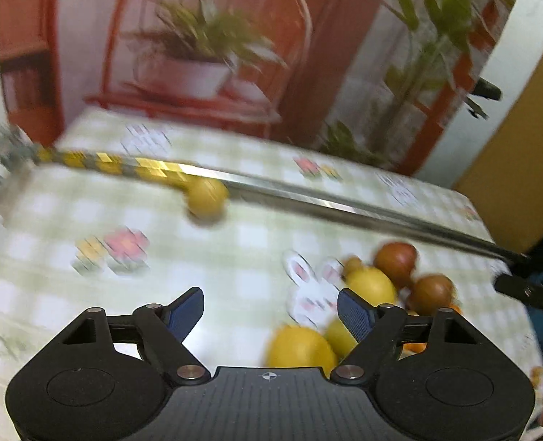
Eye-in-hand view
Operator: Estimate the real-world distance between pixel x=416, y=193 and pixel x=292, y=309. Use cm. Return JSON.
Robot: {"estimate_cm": 39.5}
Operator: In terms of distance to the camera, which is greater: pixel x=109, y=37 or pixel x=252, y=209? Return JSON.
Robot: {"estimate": "pixel x=109, y=37"}
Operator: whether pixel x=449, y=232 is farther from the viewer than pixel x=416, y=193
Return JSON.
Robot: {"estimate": false}
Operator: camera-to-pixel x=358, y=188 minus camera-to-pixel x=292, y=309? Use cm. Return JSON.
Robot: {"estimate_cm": 18.0}
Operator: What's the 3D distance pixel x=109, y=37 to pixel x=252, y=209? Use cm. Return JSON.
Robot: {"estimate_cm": 47.7}
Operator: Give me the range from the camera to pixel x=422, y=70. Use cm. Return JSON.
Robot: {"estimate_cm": 51.8}
